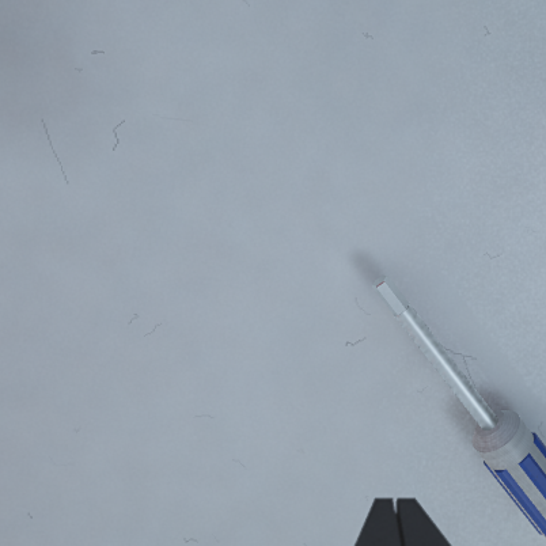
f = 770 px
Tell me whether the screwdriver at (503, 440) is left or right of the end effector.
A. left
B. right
B. right

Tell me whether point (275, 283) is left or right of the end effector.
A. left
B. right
A. left

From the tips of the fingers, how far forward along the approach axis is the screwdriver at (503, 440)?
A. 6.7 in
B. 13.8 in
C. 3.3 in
C. 3.3 in

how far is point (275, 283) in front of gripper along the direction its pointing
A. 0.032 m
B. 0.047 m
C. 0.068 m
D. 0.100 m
D. 0.100 m

